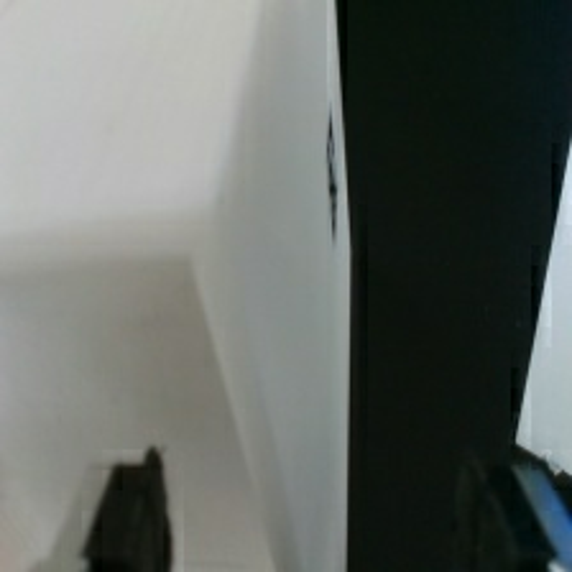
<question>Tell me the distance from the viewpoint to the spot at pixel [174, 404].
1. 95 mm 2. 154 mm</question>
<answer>1. 95 mm</answer>
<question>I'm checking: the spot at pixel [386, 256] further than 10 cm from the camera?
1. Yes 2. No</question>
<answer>1. Yes</answer>
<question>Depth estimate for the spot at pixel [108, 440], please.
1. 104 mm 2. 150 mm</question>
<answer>1. 104 mm</answer>
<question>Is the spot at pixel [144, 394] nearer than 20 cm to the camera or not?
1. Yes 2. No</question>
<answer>1. Yes</answer>
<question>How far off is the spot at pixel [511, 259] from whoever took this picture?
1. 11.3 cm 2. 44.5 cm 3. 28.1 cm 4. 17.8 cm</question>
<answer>4. 17.8 cm</answer>
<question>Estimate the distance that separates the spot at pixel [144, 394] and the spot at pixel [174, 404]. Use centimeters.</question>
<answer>0.7 cm</answer>
